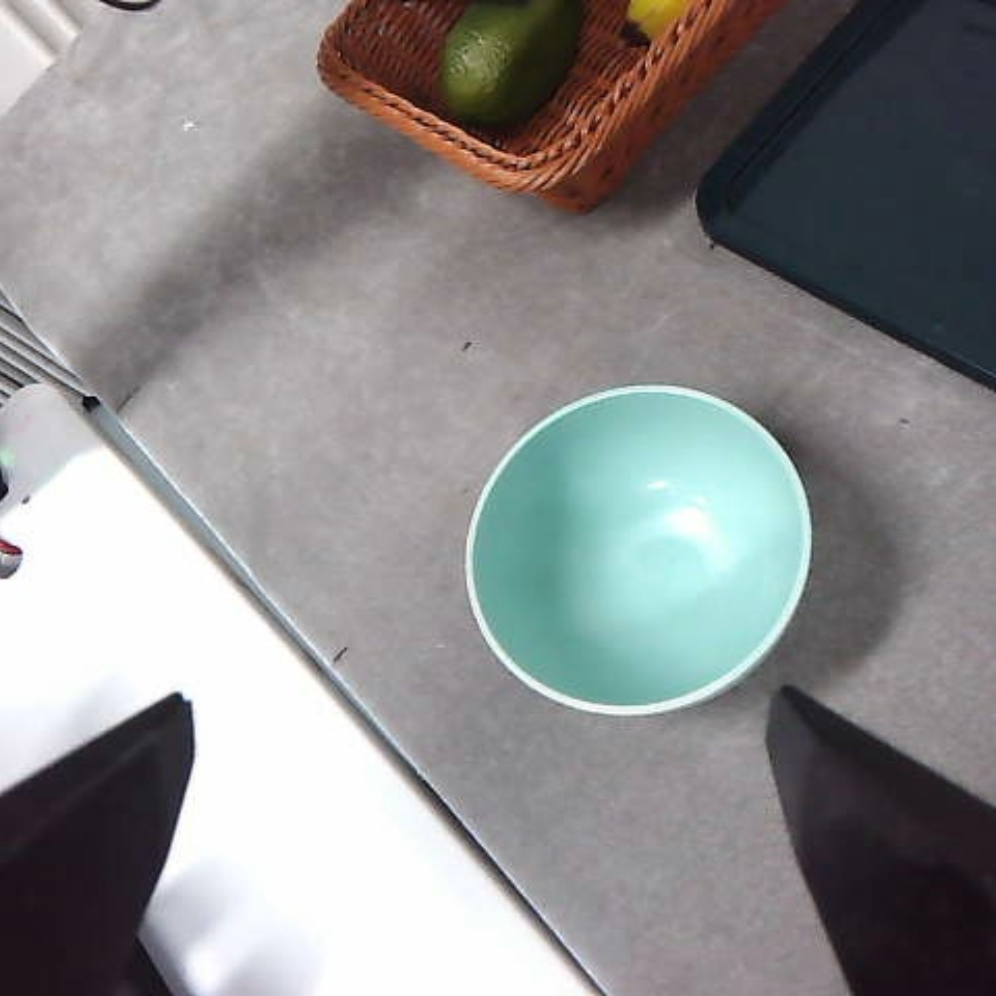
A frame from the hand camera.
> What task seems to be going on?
Probably reaching for the bowl
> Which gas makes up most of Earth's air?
Nitrogen
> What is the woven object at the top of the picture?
A wicker basket
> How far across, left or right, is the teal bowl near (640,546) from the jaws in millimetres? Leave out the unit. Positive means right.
62
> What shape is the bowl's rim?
The bowl's rim is round.
